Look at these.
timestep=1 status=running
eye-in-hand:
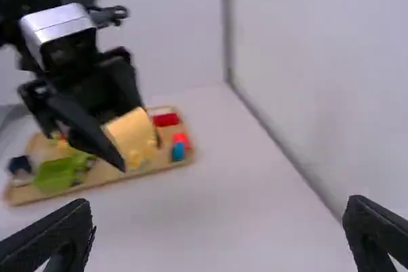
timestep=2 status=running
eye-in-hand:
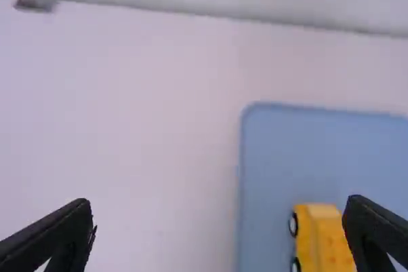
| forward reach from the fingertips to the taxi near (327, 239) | 116 mm. |
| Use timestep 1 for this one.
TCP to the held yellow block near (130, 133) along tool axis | 118 mm. |
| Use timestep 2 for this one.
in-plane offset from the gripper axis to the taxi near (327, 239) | 110 mm to the right and 159 mm down. |
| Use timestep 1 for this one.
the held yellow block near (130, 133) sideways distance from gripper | 72 mm to the left. |
